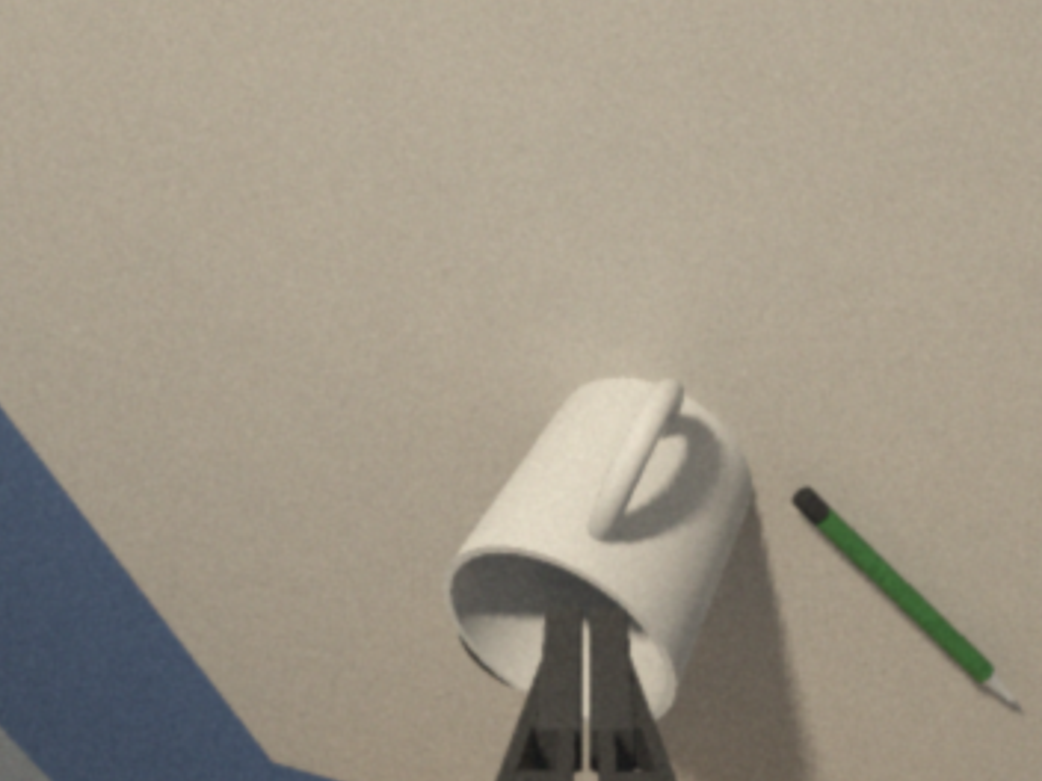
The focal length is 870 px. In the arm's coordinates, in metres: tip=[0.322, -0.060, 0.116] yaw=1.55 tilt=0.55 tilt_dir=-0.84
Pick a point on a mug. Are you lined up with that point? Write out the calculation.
Mug: pixel (629, 557)
Spot straight below the gripper: (793, 221)
Gap right in the picture ≈ -0.022 m
Gap up in the picture ≈ -0.085 m
Picture right, in the arm's axes = (cos(yaw), sin(yaw)) = (cos(1.55), sin(1.55)) = (0.021, 1.000)
Picture up, in the arm's axes = (-sin(yaw), cos(yaw)) = (-1.000, 0.021)
Move = gap right × picture right + gap up × picture up = -0.022 × (0.021, 1.000) + (-0.085) × (-1.000, 0.021) = (0.085, -0.024) m
New position = tip + move = (0.322, -0.060) + (0.085, -0.024) = (0.407, -0.084) m
Length of the move = √(0.085² + (-0.024)²) = 0.088 m
Lined up (within 0.02 m)? 0.088 ≥ 0.02, so no
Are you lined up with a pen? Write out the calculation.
Pen: pixel (901, 590)
Spot straight below the gripper: (793, 221)
Gap right in the picture ≈ 0.061 m
Gap up in the picture ≈ -0.139 m
Picture right, in the arm's axes = (cos(yaw), sin(yaw)) = (cos(1.55), sin(1.55)) = (0.021, 1.000)
Picture up, in the arm's axes = (-sin(yaw), cos(yaw)) = (-1.000, 0.021)
Move = gap right × picture right + gap up × picture up = 0.061 × (0.021, 1.000) + (-0.139) × (-1.000, 0.021) = (0.140, 0.058) m
New position = tip + move = (0.322, -0.060) + (0.140, 0.058) = (0.462, -0.002) m
Length of the move = √(0.140² + 0.058²) = 0.152 m
Lined up (within 0.02 m)? 0.152 ≥ 0.02, so no
